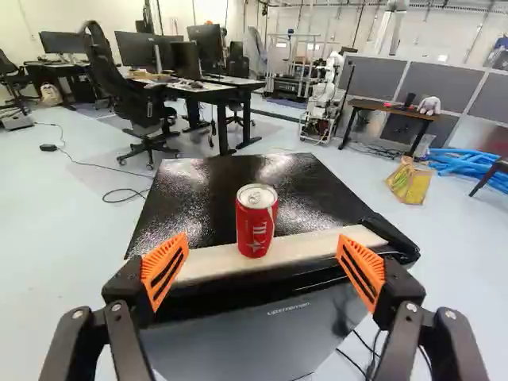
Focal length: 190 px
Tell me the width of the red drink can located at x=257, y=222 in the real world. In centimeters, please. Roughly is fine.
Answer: Around 5 centimetres across.
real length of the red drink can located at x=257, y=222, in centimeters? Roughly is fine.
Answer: 11 centimetres.
